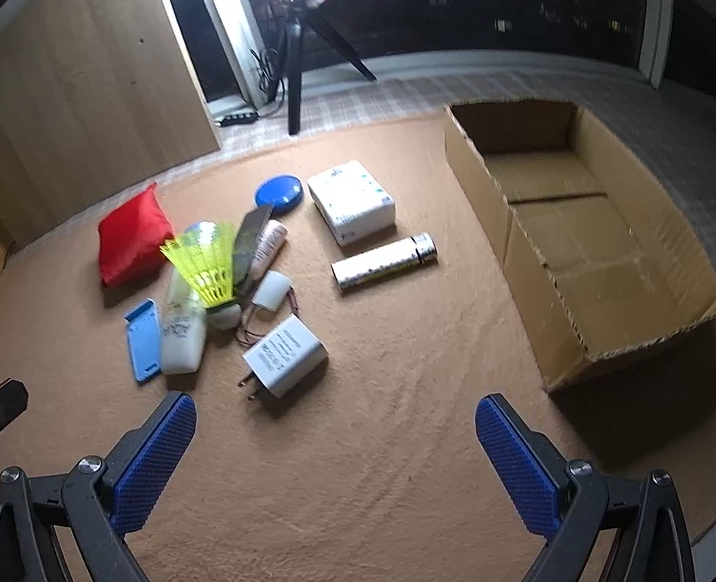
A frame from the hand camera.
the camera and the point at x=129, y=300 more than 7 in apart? Yes.
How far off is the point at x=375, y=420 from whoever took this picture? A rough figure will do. 20 cm.
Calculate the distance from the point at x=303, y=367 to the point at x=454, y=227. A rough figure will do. 16 cm.
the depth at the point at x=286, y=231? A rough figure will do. 28 cm.
